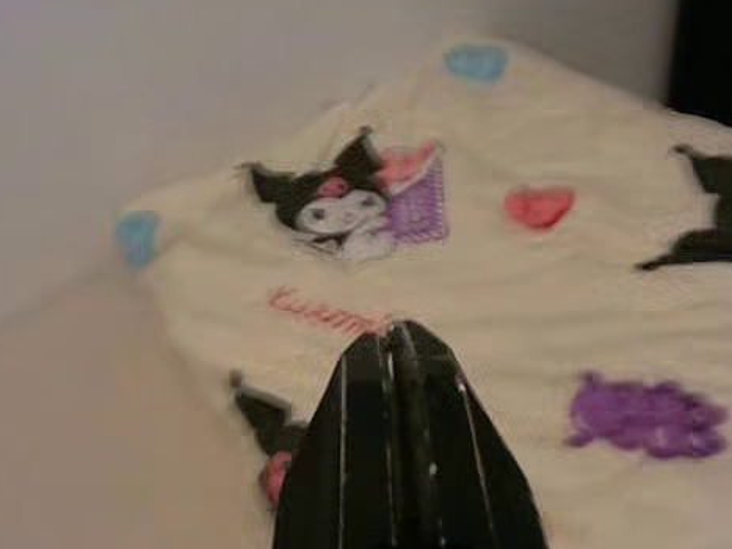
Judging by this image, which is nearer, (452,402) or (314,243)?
(452,402)

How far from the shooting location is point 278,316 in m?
0.616

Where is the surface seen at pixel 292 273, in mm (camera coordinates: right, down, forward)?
(-78, 0, 667)

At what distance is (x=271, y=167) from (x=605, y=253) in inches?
16.62

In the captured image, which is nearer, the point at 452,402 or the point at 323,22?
the point at 452,402

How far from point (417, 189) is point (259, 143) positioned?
0.236 m

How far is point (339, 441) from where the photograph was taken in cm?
7.5

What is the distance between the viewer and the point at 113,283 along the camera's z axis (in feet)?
2.602

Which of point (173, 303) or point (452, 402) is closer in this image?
point (452, 402)

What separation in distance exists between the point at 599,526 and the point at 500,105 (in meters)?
0.585

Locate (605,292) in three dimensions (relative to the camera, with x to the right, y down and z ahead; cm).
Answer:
(22.4, 1.8, 60.3)

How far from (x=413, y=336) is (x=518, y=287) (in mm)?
553

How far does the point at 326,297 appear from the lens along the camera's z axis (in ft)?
2.098

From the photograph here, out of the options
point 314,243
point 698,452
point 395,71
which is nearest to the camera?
point 698,452

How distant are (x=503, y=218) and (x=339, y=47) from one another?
35.2 centimetres

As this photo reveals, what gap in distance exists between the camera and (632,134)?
76.6 centimetres

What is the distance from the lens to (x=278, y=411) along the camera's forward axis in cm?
51.2

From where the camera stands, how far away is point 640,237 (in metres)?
0.649

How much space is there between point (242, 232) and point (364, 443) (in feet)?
2.216

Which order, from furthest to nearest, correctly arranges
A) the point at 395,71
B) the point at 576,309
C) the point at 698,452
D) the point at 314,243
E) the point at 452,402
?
1. the point at 395,71
2. the point at 314,243
3. the point at 576,309
4. the point at 698,452
5. the point at 452,402

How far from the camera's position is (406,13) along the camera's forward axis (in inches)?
35.67

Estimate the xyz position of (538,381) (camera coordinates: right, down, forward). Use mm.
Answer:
(144, 91, 538)

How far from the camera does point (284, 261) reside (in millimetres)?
685
